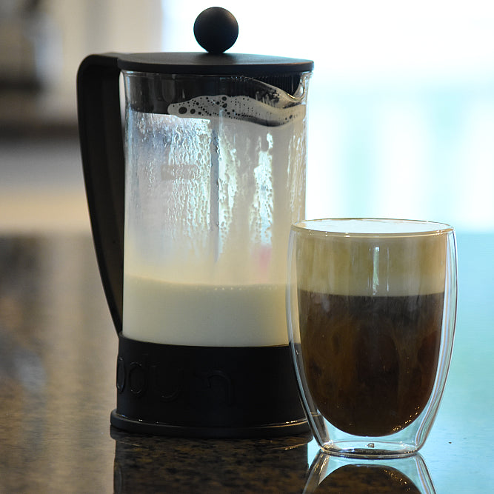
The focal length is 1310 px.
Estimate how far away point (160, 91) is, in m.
0.68
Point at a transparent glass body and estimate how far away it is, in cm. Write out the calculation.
Location: (209, 207)
Opposite edges: (201, 345), (221, 76)
Apparent size = sqrt((221 - 201)**2 + (345 - 76)**2) = 270 px
Physical size ~ 14.0 cm
Depth = focal length * physical size / apparent size = 1310 * 14.0 / 270 = 67.9 cm
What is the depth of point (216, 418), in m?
0.68
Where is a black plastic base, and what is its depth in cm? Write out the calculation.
Location: (207, 391)
Opposite edges: (116, 385), (298, 398)
Apparent size = sqrt((298 - 116)**2 + (398 - 385)**2) = 182 px
Physical size ~ 9.5 cm
Depth = focal length * physical size / apparent size = 1310 * 9.5 / 182 = 68.4 cm
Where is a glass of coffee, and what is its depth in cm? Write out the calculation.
Location: (371, 329)
Opposite edges: (371, 218), (371, 456)
Apparent size = 456 - 218 = 238 px
Physical size ~ 11.6 cm
Depth = focal length * physical size / apparent size = 1310 * 11.6 / 238 = 63.8 cm
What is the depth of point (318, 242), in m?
0.64
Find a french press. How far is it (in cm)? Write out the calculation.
Location: (198, 231)
Opposite edges: (198, 18), (207, 435)
Apparent size = sqrt((207 - 198)**2 + (435 - 18)**2) = 417 px
Physical size ~ 21.7 cm
Depth = focal length * physical size / apparent size = 1310 * 21.7 / 417 = 68.2 cm
